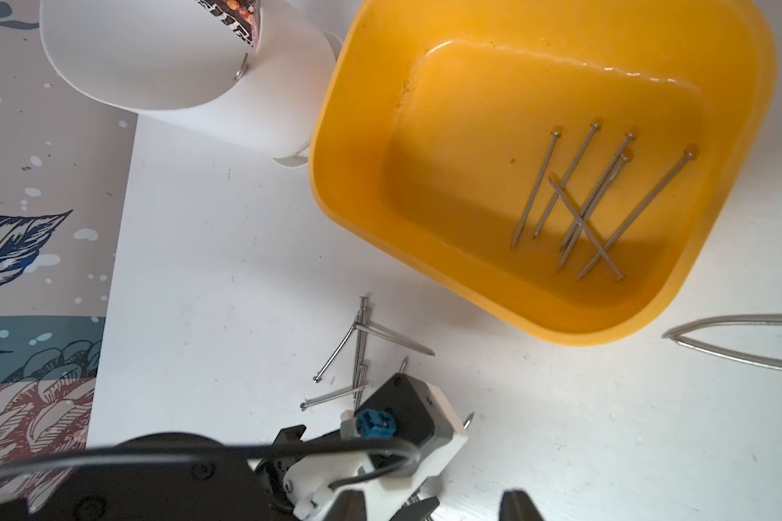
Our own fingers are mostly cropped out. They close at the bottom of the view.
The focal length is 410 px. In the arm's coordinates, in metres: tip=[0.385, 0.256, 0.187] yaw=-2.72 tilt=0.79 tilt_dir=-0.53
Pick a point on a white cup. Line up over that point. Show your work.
White cup: at (133, 44)
Spot straight below the gripper: (578, 410)
Offset right in the picture ≈ -0.269 m
Offset up in the picture ≈ 0.233 m
Picture right, in the arm's axes = (cos(yaw), sin(yaw)) = (cos(-2.72), sin(-2.72)) = (-0.912, -0.409)
Picture up, in the arm's axes = (-sin(yaw), cos(yaw)) = (0.409, -0.912)
Move = offset right × picture right + offset up × picture up = -0.269 × (-0.912, -0.409) + 0.233 × (0.409, -0.912) = (0.341, -0.102) m
New position = tip + move = (0.385, 0.256) + (0.341, -0.102) = (0.726, 0.154) m
Length of the move = √(0.341² + (-0.102)²) = 0.356 m
Lined up before the move (within 0.02 m)? 0.356 ≥ 0.02, so no
